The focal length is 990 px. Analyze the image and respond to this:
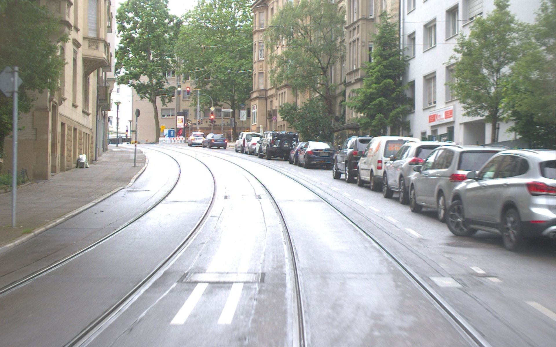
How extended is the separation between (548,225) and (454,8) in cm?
3833

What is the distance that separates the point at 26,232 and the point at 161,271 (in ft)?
18.5

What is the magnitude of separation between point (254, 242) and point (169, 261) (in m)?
2.66

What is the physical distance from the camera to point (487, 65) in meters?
35.2

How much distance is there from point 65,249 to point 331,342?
25.5ft

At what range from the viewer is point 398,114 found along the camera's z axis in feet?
194

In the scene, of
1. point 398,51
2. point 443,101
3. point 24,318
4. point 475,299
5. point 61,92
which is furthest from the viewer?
point 398,51

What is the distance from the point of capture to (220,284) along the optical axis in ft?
36.6

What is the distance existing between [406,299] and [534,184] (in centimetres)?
561

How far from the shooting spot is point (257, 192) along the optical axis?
100ft

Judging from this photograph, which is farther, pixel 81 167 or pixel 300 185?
pixel 81 167

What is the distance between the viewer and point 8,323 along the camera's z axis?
8.71 metres

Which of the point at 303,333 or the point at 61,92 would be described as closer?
the point at 303,333

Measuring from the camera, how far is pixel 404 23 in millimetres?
60119

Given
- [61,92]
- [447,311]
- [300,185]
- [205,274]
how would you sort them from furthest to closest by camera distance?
[61,92], [300,185], [205,274], [447,311]

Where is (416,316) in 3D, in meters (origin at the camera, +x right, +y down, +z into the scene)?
(1.29, 1.34, 9.13)

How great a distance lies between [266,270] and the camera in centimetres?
1267

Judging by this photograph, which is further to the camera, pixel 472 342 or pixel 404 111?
pixel 404 111

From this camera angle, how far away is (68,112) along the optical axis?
40818 mm

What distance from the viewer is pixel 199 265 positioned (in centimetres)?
1311

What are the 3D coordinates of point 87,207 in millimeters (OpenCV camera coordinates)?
(-4496, 883, 23657)

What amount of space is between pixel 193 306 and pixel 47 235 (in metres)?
8.50

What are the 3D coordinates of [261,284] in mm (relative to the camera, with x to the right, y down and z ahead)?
(-159, 1277, 11162)
